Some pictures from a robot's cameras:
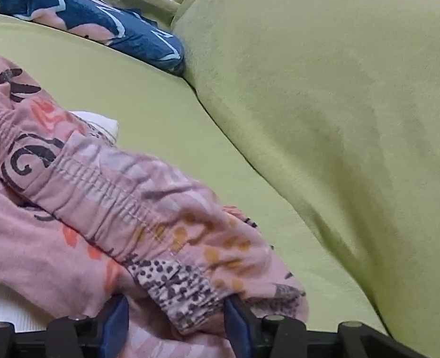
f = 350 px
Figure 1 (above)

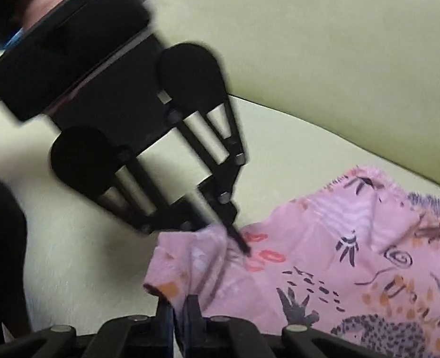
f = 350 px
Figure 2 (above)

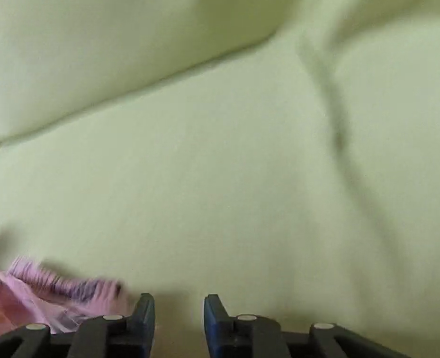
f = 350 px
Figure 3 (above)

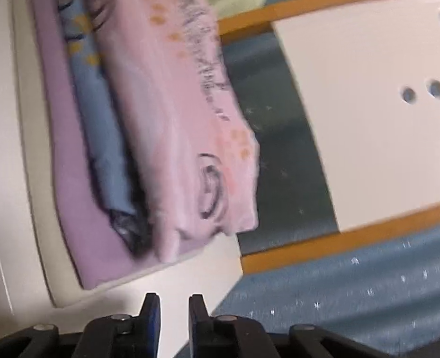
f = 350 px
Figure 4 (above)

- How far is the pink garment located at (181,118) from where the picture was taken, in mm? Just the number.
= 182
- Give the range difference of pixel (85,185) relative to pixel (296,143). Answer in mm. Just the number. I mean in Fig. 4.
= -592
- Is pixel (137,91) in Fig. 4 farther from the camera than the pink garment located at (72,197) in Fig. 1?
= yes
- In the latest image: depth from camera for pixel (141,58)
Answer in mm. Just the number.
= 168
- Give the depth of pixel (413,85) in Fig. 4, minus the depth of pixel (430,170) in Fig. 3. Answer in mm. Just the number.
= 258
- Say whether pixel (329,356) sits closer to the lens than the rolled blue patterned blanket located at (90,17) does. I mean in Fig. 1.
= yes
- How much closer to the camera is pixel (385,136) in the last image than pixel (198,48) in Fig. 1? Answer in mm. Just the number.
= 353
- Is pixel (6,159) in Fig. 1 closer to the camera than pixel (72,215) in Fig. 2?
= yes
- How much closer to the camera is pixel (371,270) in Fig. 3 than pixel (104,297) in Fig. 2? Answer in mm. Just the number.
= 29
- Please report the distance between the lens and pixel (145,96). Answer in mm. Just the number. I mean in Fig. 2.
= 200
